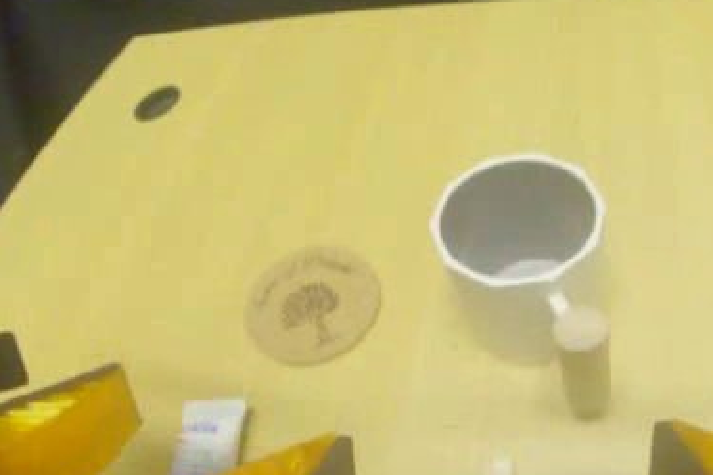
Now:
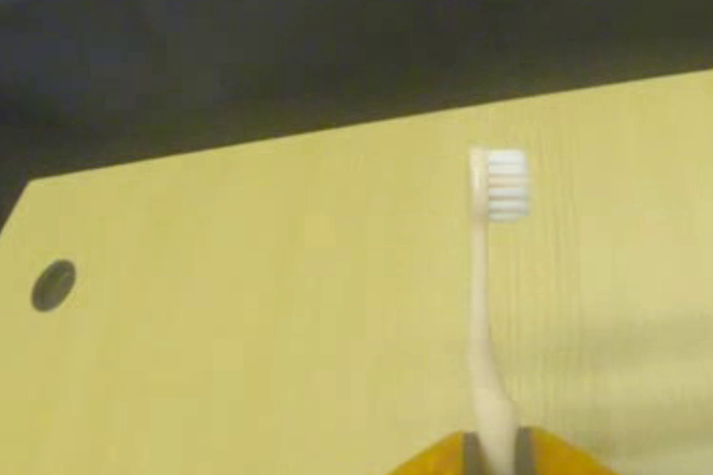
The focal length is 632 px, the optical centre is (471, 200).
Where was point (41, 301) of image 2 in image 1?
[143, 114]
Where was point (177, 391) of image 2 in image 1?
[275, 151]
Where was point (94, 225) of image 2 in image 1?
[199, 63]
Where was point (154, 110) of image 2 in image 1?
out of view
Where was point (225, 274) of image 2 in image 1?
[319, 86]
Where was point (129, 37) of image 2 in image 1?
out of view
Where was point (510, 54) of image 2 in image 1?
out of view
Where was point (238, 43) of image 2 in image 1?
out of view
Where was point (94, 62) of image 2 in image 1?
out of view
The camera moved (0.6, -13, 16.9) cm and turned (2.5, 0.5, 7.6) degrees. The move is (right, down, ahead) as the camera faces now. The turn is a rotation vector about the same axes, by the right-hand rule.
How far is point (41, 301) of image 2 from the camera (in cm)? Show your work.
Same point in image 1: (143, 114)
Lens distortion: too large to triangulate
Depth ≈ 41.5 cm
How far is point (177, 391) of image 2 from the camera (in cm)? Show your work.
Same point in image 1: (275, 151)
Lens distortion: too large to triangulate
Depth ≈ 32.6 cm
